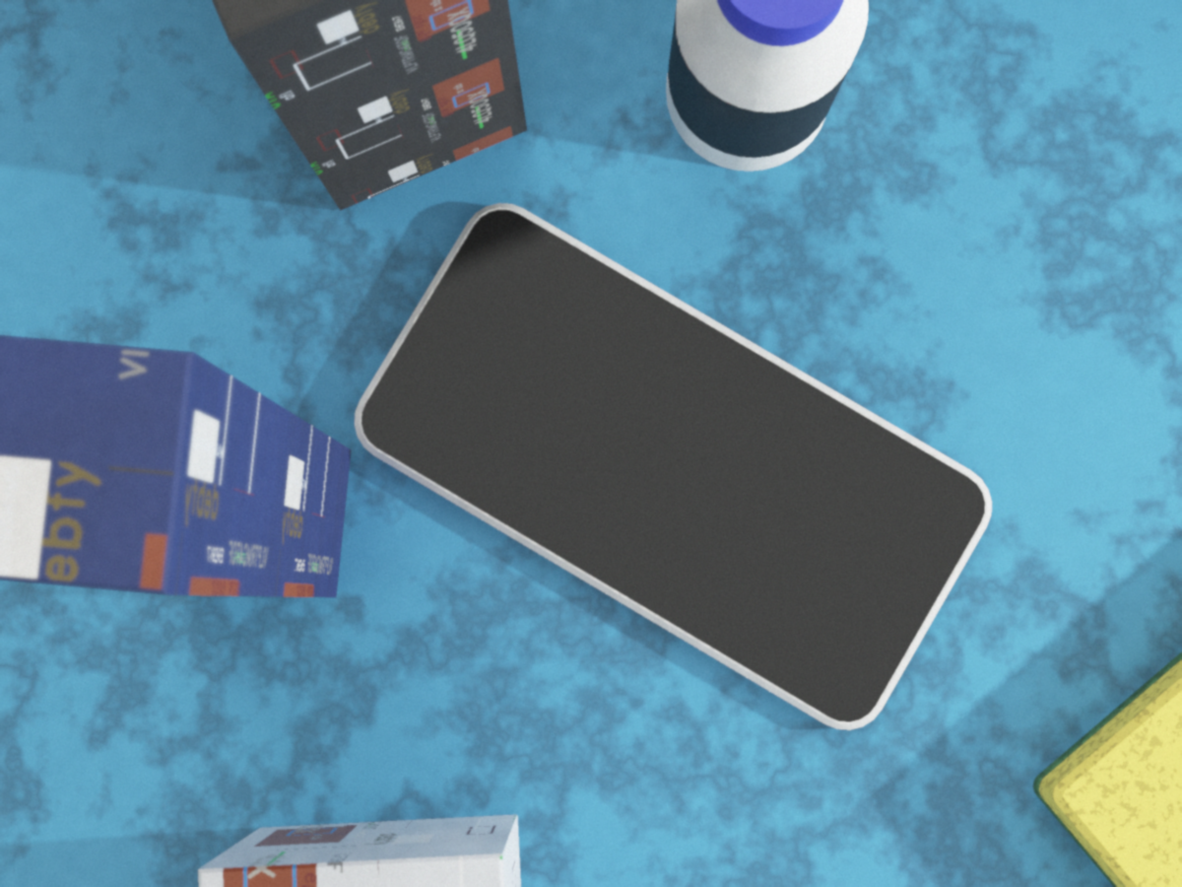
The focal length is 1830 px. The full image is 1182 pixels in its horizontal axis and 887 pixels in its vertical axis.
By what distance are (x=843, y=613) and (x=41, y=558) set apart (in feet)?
0.790

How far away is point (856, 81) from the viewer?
0.498 m

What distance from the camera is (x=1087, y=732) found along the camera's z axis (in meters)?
0.481

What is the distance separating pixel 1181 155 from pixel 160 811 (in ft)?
1.065

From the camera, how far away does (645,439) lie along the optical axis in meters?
0.481

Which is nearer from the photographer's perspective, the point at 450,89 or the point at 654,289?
the point at 450,89

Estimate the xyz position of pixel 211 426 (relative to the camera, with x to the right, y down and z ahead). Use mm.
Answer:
(-65, -3, 315)

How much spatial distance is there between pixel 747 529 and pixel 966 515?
2.27 inches

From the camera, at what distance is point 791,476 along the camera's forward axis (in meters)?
0.480

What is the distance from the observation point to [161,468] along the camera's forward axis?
29.5cm

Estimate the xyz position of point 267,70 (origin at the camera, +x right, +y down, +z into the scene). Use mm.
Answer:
(-65, -75, 368)

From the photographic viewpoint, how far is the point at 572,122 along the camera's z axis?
1.630 ft

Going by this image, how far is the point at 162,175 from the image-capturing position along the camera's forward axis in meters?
0.496

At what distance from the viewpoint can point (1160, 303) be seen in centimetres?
49.2

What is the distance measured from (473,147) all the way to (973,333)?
14.3 cm

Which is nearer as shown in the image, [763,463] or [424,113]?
[424,113]

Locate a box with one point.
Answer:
[161, 477]

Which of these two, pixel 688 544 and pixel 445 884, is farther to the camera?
pixel 688 544
